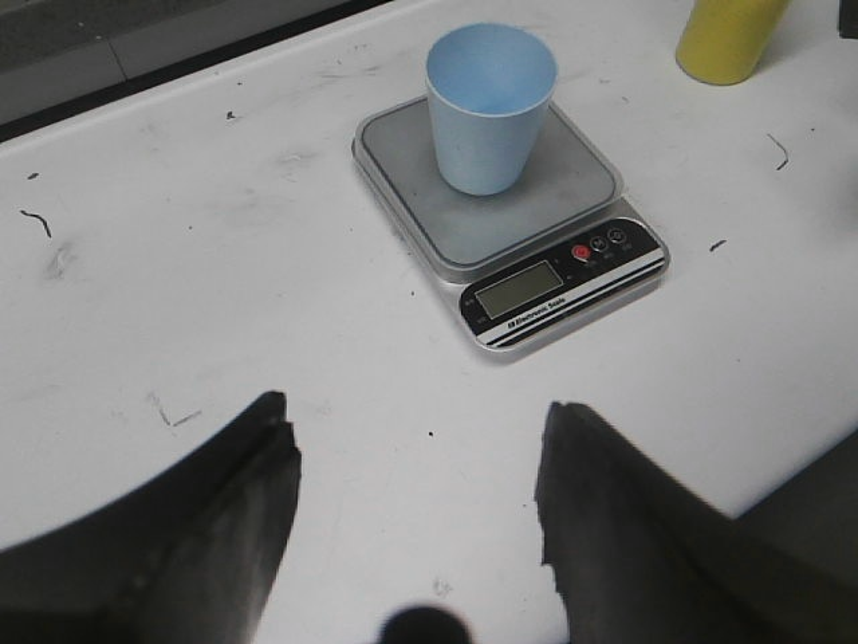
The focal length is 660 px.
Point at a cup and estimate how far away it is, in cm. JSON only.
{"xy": [489, 73], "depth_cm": 40.5}
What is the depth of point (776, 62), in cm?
55.5
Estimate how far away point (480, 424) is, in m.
0.387
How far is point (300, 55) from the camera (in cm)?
55.2
